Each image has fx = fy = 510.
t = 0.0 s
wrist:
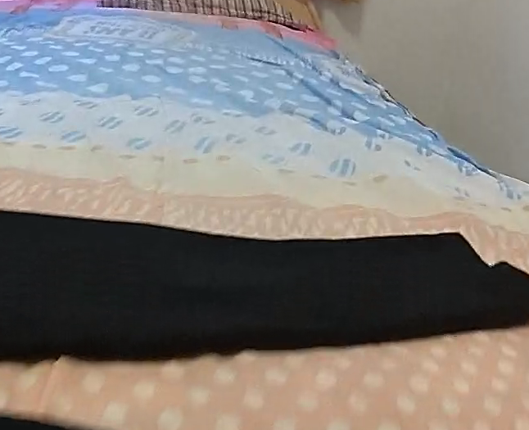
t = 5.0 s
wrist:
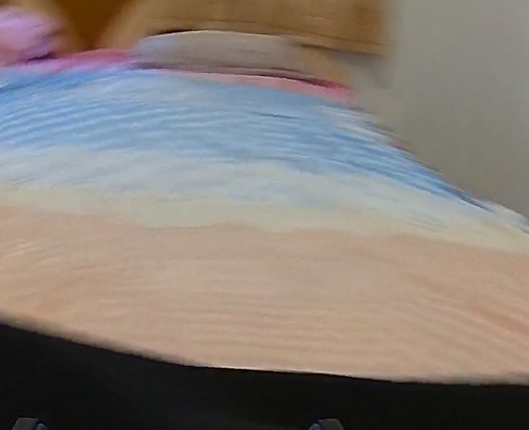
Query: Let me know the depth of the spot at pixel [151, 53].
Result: 159.1 cm.
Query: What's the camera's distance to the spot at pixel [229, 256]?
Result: 44.2 cm.
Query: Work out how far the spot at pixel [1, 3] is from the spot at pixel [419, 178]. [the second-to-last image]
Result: 128.7 cm.
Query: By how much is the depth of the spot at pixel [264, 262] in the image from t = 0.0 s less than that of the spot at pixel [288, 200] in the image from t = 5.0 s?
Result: 26.3 cm.
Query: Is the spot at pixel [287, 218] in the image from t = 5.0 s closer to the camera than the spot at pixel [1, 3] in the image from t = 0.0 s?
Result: Yes.
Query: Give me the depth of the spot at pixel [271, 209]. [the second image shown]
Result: 56.6 cm.
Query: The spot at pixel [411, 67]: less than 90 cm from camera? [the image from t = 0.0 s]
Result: No.
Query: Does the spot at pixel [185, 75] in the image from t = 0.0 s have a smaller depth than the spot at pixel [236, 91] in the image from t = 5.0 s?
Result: Yes.
